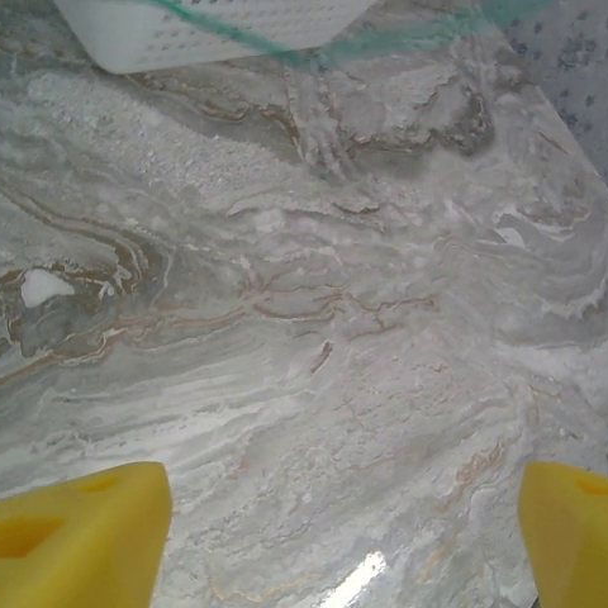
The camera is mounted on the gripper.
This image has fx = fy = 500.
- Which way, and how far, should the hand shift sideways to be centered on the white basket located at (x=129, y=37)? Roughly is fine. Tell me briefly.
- Estimate: 4 in left.
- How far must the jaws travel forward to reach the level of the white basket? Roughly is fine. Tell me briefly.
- Something like 9 in.
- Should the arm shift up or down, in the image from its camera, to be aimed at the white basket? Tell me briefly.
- Up.
